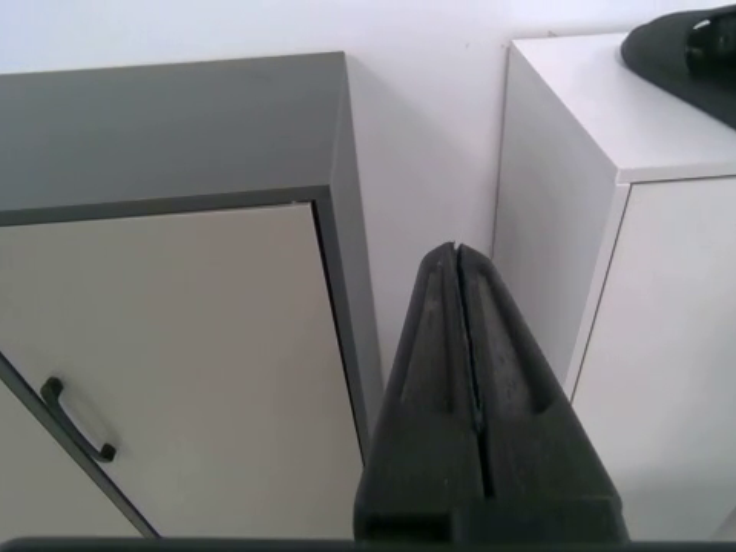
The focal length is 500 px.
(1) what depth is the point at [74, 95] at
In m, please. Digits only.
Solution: 0.465
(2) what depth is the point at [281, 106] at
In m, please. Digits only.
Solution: 0.411
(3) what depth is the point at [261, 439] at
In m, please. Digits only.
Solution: 0.467
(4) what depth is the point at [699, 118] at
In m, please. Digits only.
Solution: 0.335
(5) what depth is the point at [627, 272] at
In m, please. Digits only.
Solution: 0.340
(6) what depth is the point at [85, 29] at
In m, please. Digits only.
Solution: 0.502
